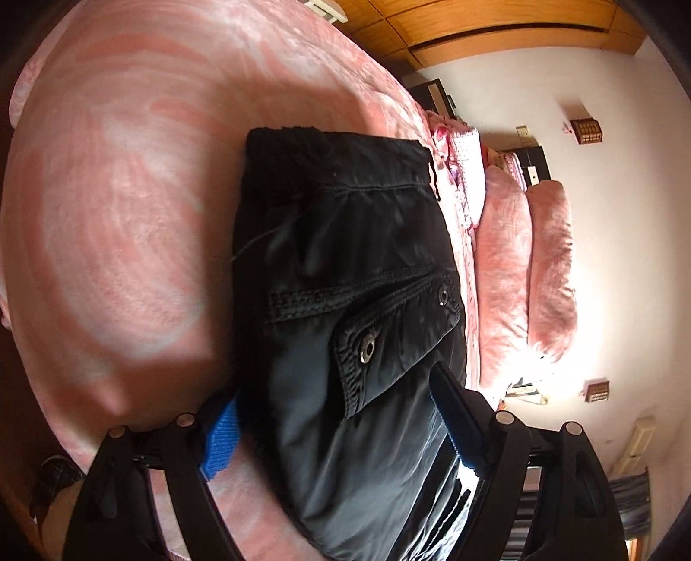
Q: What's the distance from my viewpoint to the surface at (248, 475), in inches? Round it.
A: 3 inches.
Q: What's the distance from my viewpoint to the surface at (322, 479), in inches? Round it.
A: 4 inches.
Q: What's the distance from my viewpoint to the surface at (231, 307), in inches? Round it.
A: 4 inches.
